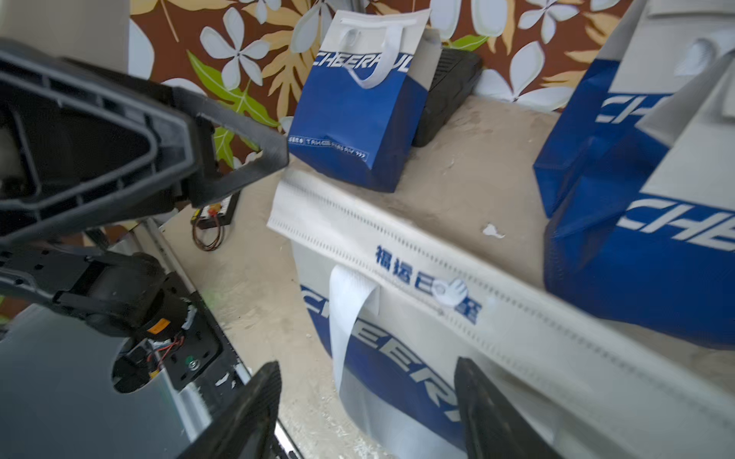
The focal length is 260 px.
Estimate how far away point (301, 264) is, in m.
0.17
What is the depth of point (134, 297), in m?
0.31
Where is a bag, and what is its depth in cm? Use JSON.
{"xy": [368, 82], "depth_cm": 40.1}
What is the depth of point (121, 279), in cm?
31.0
